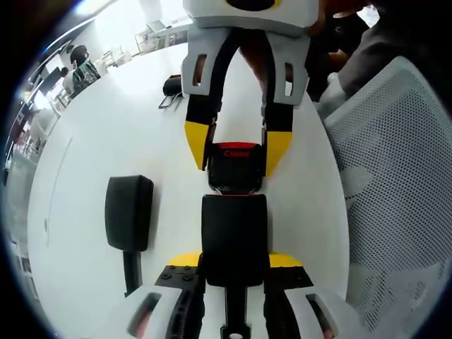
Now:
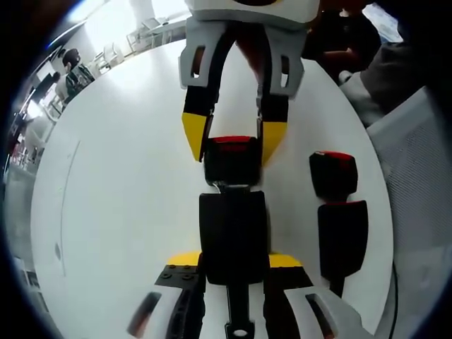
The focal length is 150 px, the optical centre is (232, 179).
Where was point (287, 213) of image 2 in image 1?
[179, 192]
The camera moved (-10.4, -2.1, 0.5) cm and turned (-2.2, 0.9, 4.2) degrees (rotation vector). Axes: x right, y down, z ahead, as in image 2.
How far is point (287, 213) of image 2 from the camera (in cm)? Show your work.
In image 1: (179, 192)
Lens distortion: small
With the camera's turn undone = (179, 192) rotated by (2.2, -0.9, -4.2) degrees = (177, 190)
Shift in x = 177 - 287 = -110 px
Pixels from centre = 177 - 232 = -55 px
Depth = (focal length * move right - pixels from centre * move ahead) / shift = (150 * (-10.4) - (-55) * 0.5) / (-110) = (-1560 - (-27.5)) / (-110) = -1532.5 / (-110) = 13.9 cm
